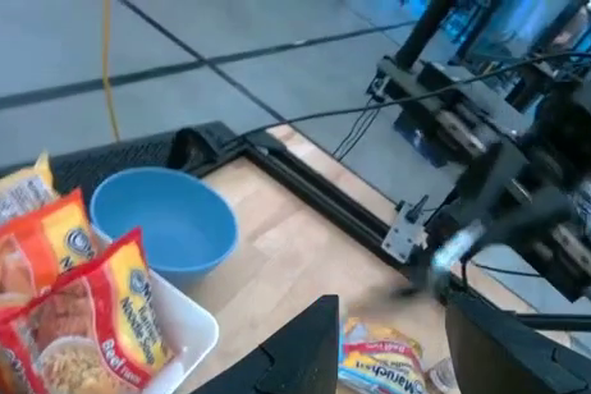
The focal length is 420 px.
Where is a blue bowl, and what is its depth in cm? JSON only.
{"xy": [156, 198], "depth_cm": 48.7}
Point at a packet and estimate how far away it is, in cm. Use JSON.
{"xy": [380, 353], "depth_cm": 51.2}
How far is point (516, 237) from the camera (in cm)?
29.4
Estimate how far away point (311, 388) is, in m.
0.071
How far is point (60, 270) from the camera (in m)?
0.325
